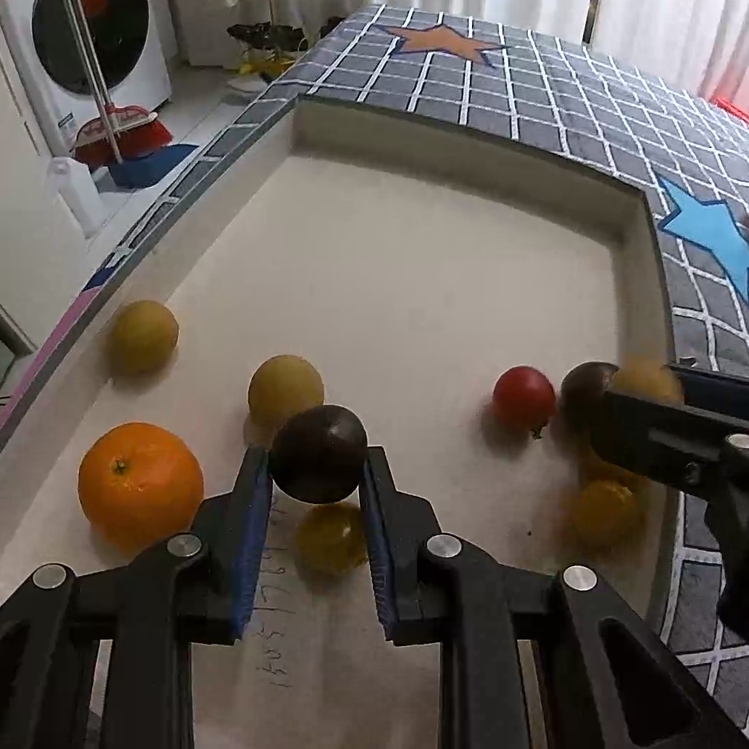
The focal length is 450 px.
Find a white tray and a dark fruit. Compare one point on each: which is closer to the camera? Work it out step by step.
White tray: pixel (418, 257), depth ≈ 20.0 cm
Dark fruit: pixel (320, 447), depth ≈ 10.7 cm
Depths: 10.7 < 20.0
Closer: dark fruit
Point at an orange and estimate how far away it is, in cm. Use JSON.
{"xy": [139, 479], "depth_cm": 11.1}
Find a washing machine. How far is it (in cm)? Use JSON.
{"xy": [27, 21], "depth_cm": 73.6}
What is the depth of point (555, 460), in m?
0.14
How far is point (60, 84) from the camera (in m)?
0.94
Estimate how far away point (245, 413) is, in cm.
15.8
